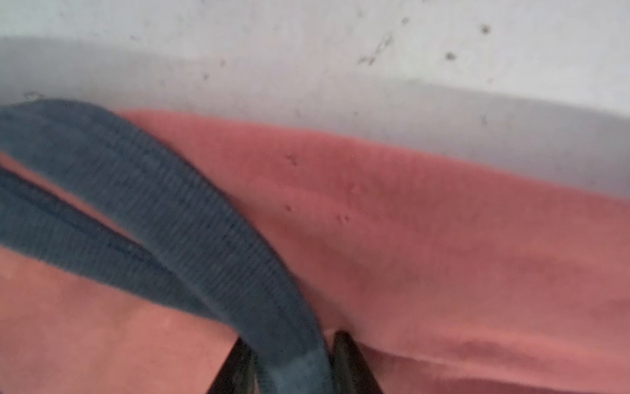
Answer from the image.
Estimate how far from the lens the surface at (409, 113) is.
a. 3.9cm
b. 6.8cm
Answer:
b. 6.8cm
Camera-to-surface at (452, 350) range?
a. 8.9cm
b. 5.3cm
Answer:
a. 8.9cm
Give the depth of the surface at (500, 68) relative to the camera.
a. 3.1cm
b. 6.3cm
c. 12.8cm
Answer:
b. 6.3cm
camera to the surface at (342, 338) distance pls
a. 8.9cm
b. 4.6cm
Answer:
a. 8.9cm
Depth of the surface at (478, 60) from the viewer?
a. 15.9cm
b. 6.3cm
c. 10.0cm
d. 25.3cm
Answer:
b. 6.3cm
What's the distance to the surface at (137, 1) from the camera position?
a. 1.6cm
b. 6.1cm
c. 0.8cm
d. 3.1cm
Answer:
b. 6.1cm
